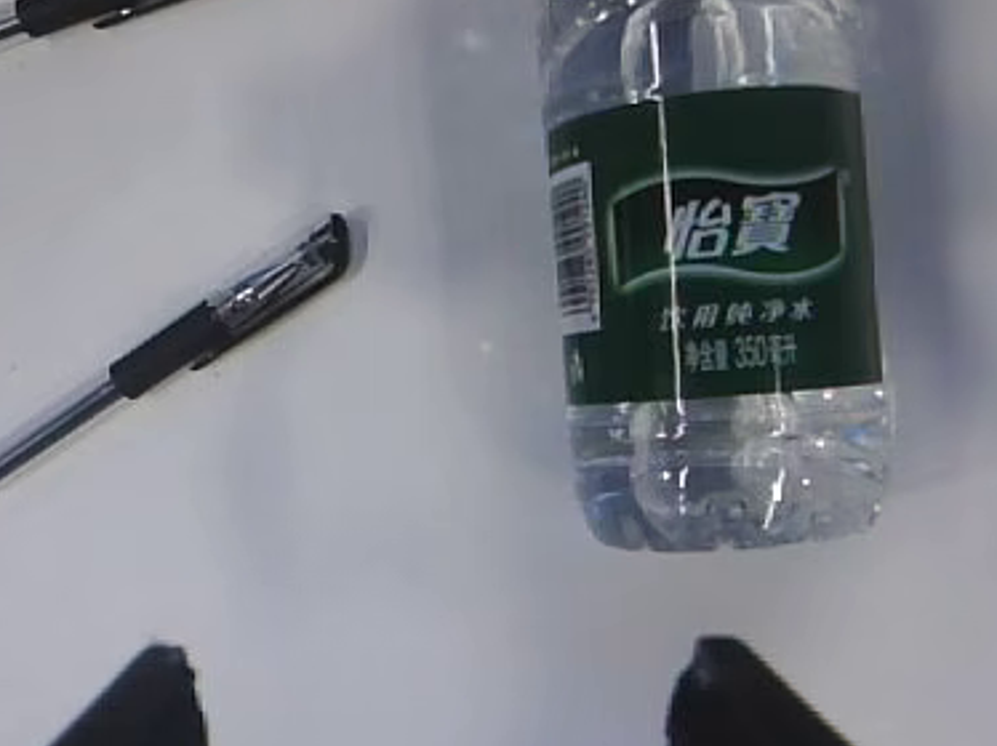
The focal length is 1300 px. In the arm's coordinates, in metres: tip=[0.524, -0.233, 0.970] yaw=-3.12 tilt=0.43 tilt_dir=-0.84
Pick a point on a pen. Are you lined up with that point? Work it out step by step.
Pen: at (217, 323)
Spot straight below the gripper: (609, 478)
Error right in the picture ≈ -0.099 m
Error up in the picture ≈ 0.026 m
Picture right, in the arm's axes = (cos(yaw), sin(yaw)) = (cos(-3.12), sin(-3.12)) = (-1.000, -0.022)
Picture up, in the arm's axes = (-sin(yaw), cos(yaw)) = (0.022, -1.000)
Move = error right × picture right + error up × picture up = -0.099 × (-1.000, -0.022) + 0.026 × (0.022, -1.000) = (0.100, -0.024) m
New position = tip + move = (0.524, -0.233) + (0.100, -0.024) = (0.624, -0.257) m
Length of the move = √(0.100² + (-0.024)²) = 0.103 m
Lined up (within 0.02 m)? 0.103 ≥ 0.02, so no
